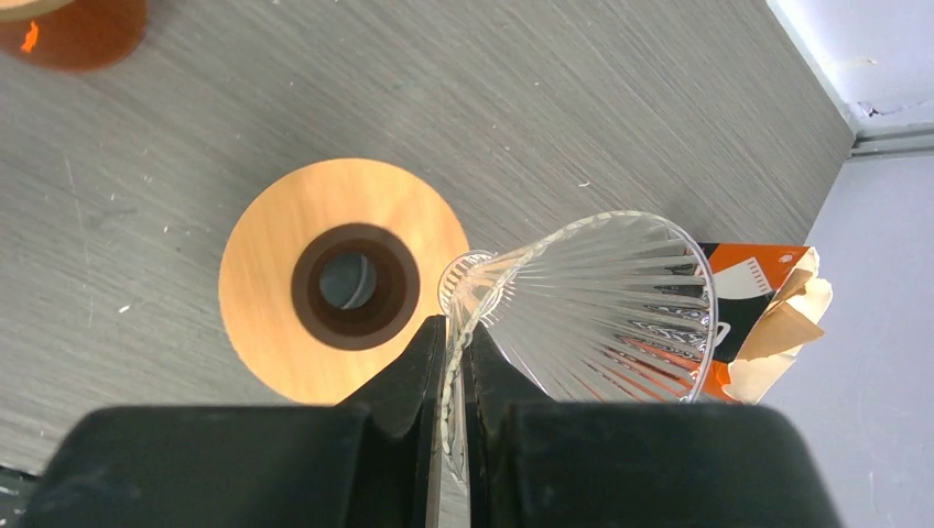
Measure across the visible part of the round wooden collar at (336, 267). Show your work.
True size ≈ 11.6 cm
Edge pixels: (244, 360), (423, 181)
Size in the image = sqrt((423 - 244)^2 + (360 - 181)^2) = 253 px
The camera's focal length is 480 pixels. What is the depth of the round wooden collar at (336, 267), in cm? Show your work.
Distance = focal length * true size / size in the image = 480 * 11.6 / 253 = 22.0 cm
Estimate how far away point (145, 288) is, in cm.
31.2
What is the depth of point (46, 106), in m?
0.281
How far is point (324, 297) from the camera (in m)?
0.227
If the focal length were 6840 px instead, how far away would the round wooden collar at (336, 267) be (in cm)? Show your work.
Distance = focal length * true size / size in the image = 6840 * 11.6 / 253 = 313.6 cm
